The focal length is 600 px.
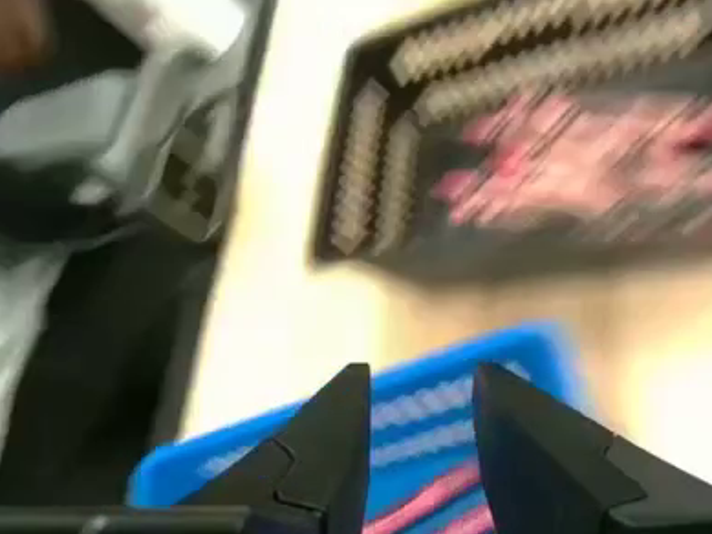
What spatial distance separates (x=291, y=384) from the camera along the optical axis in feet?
0.850

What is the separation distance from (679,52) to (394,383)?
0.172 meters

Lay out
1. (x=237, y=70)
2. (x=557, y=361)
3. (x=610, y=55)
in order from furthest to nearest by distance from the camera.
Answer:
1. (x=237, y=70)
2. (x=610, y=55)
3. (x=557, y=361)

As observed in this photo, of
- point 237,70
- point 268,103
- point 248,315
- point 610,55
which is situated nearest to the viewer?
point 610,55

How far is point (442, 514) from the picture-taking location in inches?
7.53

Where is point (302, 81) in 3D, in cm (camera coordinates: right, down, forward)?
(-3.2, -11.2, 36.1)

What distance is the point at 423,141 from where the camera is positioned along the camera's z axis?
0.919 feet

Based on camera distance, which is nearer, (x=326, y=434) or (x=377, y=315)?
(x=326, y=434)

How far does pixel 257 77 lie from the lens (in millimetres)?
388

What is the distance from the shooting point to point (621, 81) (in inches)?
9.29

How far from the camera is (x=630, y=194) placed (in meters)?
0.204

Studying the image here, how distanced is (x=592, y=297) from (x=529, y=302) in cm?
2.2

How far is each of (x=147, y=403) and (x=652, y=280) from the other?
10.22 inches

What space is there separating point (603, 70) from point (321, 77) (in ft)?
0.552

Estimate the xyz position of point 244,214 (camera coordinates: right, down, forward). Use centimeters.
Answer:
(-6.2, -2.9, 33.2)

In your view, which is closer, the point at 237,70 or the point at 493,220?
the point at 493,220

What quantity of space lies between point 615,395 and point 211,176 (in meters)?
0.235

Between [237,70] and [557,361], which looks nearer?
[557,361]

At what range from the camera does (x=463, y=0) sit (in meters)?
0.231

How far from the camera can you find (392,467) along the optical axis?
0.205 metres

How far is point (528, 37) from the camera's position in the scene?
235mm

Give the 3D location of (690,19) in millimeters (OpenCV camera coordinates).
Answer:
(122, -90, 213)

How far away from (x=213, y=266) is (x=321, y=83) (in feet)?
0.407
